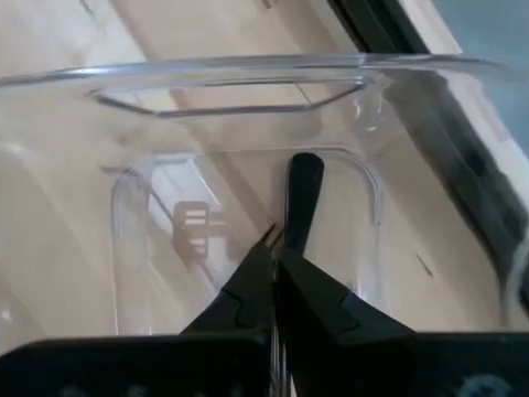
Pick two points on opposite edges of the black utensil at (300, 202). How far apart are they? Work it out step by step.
Real span ≈ 1.5 cm
Edge pixels: (287, 202), (317, 204)
Span in the image = √((317 − 287)² + (204 − 202)²) = 30 px
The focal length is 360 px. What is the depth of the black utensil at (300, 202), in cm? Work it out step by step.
Distance from the camera = focal length × real span / span in the image = 360 × 1.5 / 30 = 18.0 cm
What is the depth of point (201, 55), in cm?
18.6
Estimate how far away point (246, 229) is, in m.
0.191
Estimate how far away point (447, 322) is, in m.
0.189
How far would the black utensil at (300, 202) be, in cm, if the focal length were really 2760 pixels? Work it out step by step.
Distance from the camera = focal length × real span / span in the image = 2760 × 1.5 / 30 = 138.0 cm
